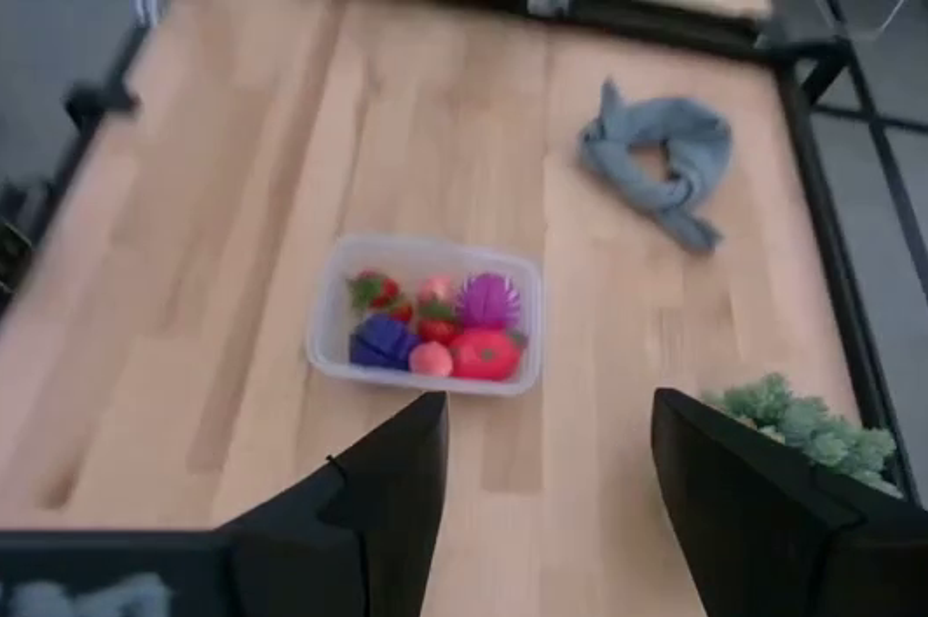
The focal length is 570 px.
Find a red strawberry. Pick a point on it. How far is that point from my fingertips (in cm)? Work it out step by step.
Where the fingertips would meet: at (550, 413), depth ≈ 10.9 cm
Red strawberry: at (374, 288), depth ≈ 45.6 cm
Ahead = object depth - fingertip depth = 45.6 - 10.9 = 34.7 cm
Right of the fingertips ≈ -10.9 cm
Down from the fingertips ≈ -4.2 cm
Straight-line distance = √(ahead² + right² + down²) = √(34.7² + (-10.9)² + (-4.2)²) = 36.6 cm
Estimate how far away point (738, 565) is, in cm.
7.5
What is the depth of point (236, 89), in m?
0.565
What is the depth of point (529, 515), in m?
0.426
